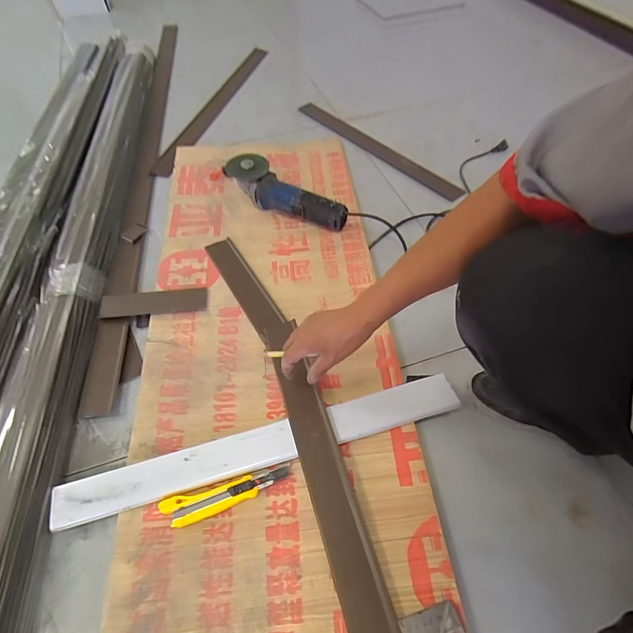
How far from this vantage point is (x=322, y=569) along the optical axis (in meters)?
0.470

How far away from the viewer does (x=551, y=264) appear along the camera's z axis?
28.1cm

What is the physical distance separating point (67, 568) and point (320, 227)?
0.766 meters

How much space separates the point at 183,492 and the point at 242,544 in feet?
0.363

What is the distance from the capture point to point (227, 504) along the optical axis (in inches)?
20.09

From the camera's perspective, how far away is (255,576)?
1.533ft

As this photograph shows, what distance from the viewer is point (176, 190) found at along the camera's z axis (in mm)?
1008

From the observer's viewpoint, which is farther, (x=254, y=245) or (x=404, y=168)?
(x=404, y=168)

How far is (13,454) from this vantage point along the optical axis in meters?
0.545

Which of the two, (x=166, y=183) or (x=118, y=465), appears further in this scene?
(x=166, y=183)

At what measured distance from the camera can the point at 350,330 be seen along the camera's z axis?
0.479m

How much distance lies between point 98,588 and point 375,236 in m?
0.810

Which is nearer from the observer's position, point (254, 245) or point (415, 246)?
point (415, 246)

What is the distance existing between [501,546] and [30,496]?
0.669 m

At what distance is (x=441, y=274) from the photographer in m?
0.431

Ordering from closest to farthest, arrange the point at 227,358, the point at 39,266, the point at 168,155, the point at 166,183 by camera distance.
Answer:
the point at 227,358
the point at 39,266
the point at 166,183
the point at 168,155

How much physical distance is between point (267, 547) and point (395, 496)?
0.630 ft

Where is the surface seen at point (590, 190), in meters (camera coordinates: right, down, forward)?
(0.193, -0.088, 0.275)

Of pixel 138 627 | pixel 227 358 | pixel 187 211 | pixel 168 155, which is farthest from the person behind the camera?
pixel 168 155

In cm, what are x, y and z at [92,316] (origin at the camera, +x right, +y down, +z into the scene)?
(-44.2, 0.2, 73.1)

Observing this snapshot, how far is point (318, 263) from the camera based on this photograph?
2.684ft

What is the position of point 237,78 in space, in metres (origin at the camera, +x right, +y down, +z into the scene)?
(-0.309, -0.919, 1.523)

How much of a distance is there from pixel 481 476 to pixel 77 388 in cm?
67.5
